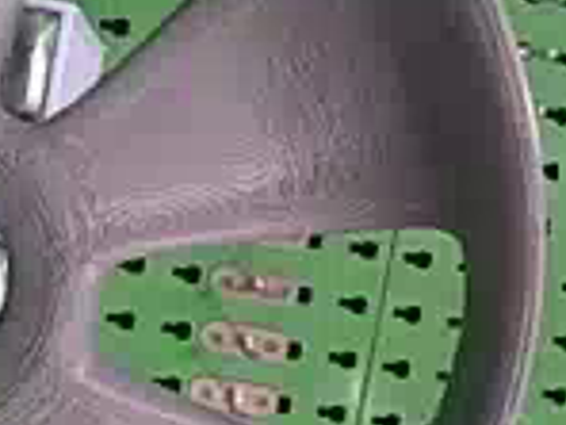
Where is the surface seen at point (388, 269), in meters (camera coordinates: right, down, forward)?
(0.093, 0.052, 0.736)

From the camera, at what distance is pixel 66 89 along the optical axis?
59.1 centimetres

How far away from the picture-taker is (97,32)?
719 mm

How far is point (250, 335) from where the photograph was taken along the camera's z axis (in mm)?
726

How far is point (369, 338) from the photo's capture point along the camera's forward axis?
2.410ft

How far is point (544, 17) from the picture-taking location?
2.453 ft

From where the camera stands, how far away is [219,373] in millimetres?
724

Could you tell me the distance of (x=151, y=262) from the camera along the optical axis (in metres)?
0.721

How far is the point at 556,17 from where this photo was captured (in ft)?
2.456

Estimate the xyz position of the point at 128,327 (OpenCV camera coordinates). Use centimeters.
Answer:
(-13.8, 10.3, 72.6)

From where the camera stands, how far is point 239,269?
72.5 cm
